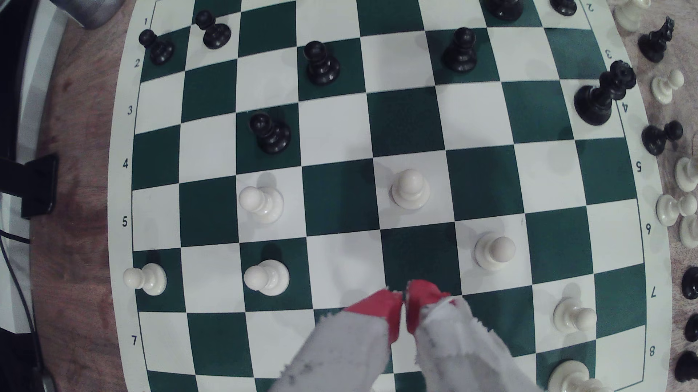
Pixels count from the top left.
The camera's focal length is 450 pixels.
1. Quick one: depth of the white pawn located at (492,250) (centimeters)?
19.0 centimeters.
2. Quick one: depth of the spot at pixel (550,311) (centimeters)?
20.8 centimeters.
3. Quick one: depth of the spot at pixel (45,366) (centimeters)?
23.2 centimeters.
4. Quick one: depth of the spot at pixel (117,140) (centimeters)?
24.8 centimeters.
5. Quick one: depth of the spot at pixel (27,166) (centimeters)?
24.5 centimeters.
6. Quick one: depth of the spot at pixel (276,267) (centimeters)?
21.8 centimeters.
